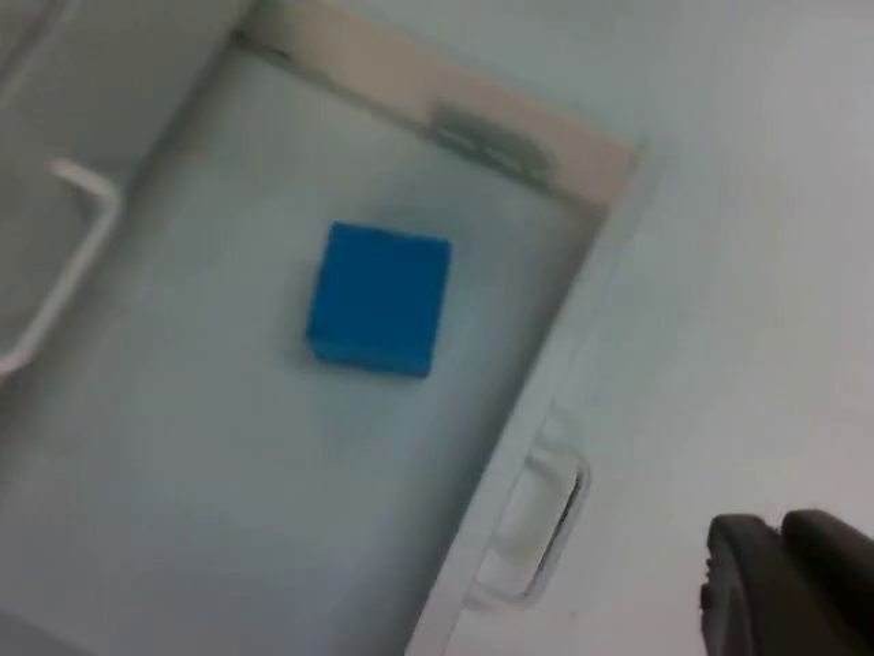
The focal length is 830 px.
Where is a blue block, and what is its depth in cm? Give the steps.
Location: (381, 298)
Edges: (315, 288), (441, 311)
Size in the image = √((441 - 315)² + (311 - 288)²) = 128 px
True size ≈ 5.0 cm
Depth = focal length × true size / size in the image = 830 × 5.0 / 128 = 32.4 cm
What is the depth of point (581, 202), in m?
0.39
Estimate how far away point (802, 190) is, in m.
0.38
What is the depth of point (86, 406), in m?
0.38
